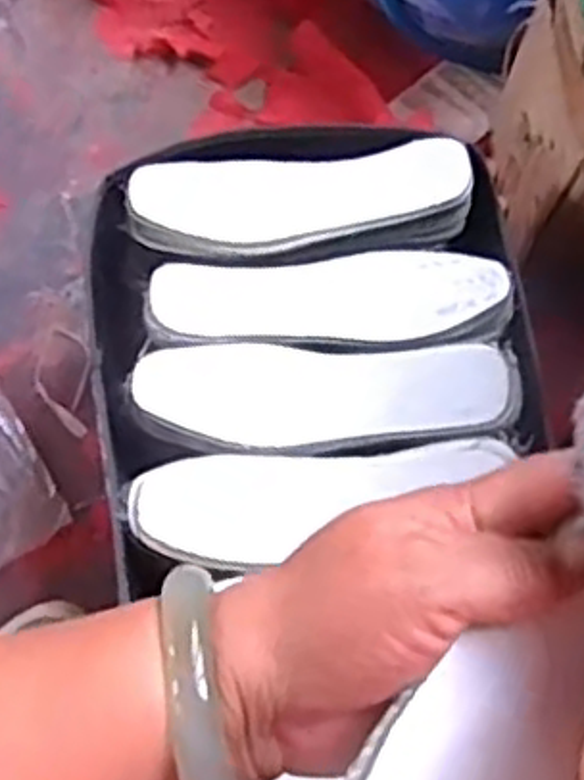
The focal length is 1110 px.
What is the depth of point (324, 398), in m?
0.676
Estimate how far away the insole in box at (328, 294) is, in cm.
72.8
